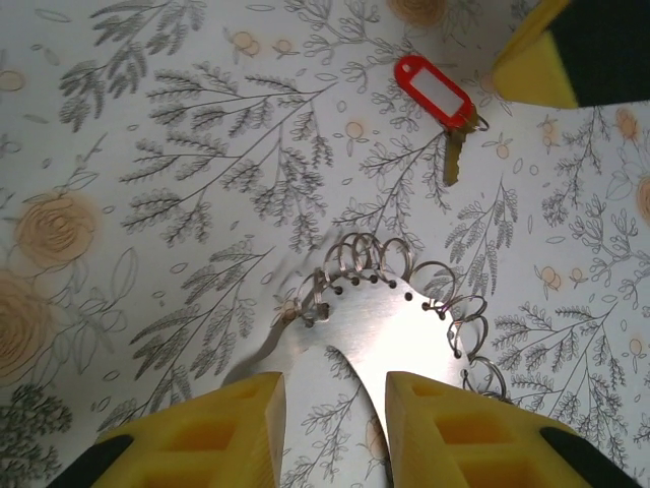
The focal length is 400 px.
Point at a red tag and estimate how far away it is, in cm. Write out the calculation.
Pixel: (441, 97)
Opposite edges: (399, 60), (467, 120)
Apparent span = √((467 - 399)² + (120 - 60)²) = 91 px
Physical span ≈ 5.0 cm
Distance = focal length × physical span / apparent span = 400 × 5.0 / 91 = 22.0 cm
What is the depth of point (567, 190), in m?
0.233
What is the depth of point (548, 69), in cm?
15.9
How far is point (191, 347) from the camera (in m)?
0.161
